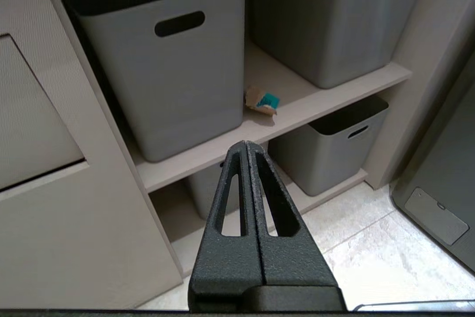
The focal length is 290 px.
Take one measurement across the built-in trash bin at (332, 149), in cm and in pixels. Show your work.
True size ≈ 33.4 cm
Endpoints: (285, 171), (380, 128)
Size in the image = √((380 − 285)² + (171 − 128)²) = 104 px
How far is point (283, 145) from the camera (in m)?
0.982
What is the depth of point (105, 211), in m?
0.531
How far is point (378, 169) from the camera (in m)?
0.981
